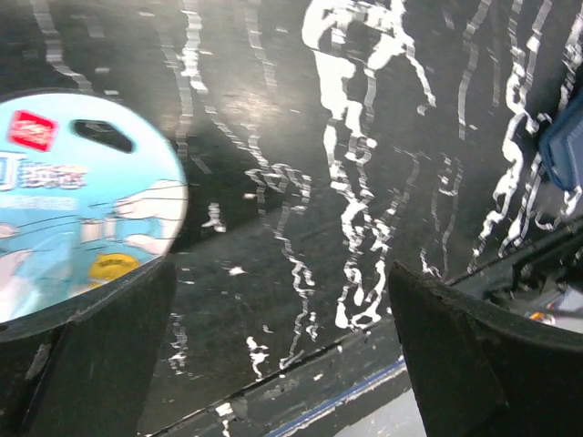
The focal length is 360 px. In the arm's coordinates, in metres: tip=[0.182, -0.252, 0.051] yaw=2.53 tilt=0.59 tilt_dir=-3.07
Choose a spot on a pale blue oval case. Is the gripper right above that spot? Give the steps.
Pale blue oval case: pixel (73, 200)
Where the gripper would land: (246, 226)
Offset right in the picture ≈ -0.070 m
Offset up in the picture ≈ 0.030 m
Picture right, in the arm's axes = (cos(yaw), sin(yaw)) = (cos(2.53), sin(2.53)) = (-0.819, 0.574)
Picture up, in the arm's axes = (-sin(yaw), cos(yaw)) = (-0.574, -0.819)
Move = offset right * picture right + offset up * picture up = -0.070 * (-0.819, 0.574) + 0.030 * (-0.574, -0.819) = (0.040, -0.065) m
New position = tip + move = (0.182, -0.252) + (0.040, -0.065) = (0.222, -0.317) m
Length of the move = sqrt(0.040^2 + (-0.065)^2) = 0.076 m
Lined up (within 0.02 m)? 0.076 >= 0.02, so no
